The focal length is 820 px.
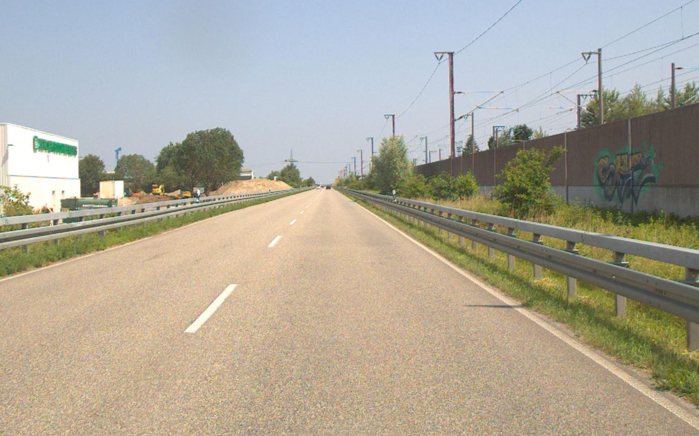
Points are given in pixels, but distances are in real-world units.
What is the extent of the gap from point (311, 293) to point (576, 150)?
24583mm

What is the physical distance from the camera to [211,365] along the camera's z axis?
709 centimetres

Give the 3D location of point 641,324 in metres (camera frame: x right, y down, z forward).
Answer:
(3.35, 1.16, 9.46)

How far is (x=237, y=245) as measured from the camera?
20853 millimetres

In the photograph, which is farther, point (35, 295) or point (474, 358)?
point (35, 295)

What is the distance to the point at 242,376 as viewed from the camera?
6.70 metres

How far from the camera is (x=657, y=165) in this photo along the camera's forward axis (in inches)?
1008

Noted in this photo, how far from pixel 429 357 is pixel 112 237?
17.1 metres

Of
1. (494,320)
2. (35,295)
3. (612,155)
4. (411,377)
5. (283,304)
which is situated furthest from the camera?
(612,155)

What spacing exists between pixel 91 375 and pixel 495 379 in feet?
10.7

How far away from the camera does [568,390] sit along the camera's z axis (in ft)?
20.4

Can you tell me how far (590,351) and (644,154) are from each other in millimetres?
20531

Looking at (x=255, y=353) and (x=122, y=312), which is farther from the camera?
(x=122, y=312)

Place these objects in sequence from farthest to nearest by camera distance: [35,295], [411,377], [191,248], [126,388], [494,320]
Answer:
[191,248], [35,295], [494,320], [411,377], [126,388]

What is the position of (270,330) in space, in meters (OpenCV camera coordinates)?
(-0.85, 1.14, 8.80)

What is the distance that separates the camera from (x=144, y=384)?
6313 millimetres

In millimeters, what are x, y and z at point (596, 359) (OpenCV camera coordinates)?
(2203, 1206, 7357)

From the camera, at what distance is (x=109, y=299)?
36.3ft

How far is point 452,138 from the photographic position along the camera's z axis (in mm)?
67483

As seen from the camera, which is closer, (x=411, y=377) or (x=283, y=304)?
(x=411, y=377)

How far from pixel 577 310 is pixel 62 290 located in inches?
289

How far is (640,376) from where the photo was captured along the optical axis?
22.2 feet

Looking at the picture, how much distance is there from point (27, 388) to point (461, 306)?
231 inches
